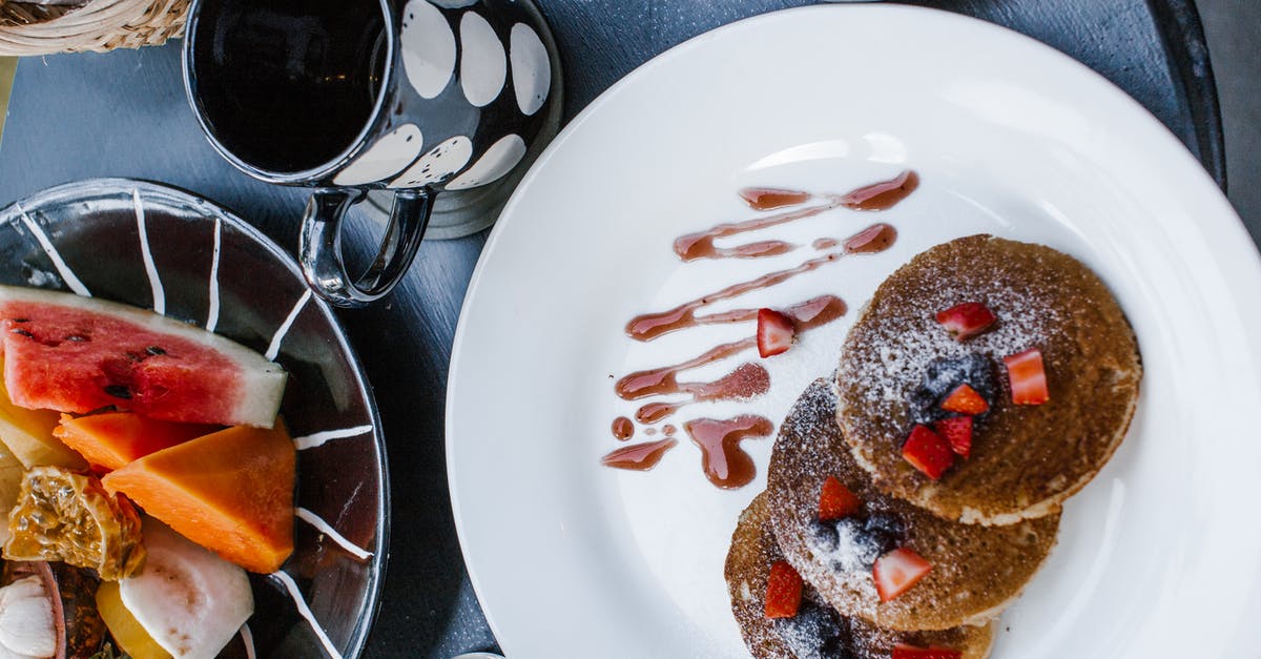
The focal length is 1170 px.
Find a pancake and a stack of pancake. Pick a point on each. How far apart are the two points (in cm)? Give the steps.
Pancake: at (1009, 429), depth ≈ 35.1 cm
Stack of pancake: at (972, 494), depth ≈ 35.4 cm
Offset in the image plane ≈ 2.2 cm
Depth offset = 35.4 − 35.1 = 0.3 cm
Straight-line distance = √(offset in the image plane² + depth offset²) = √(2.2² + 0.3²) = 2.2 cm
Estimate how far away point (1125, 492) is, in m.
0.358
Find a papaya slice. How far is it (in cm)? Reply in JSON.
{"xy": [222, 493], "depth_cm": 40.6}
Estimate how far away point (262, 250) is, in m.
0.427
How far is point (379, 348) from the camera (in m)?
0.443
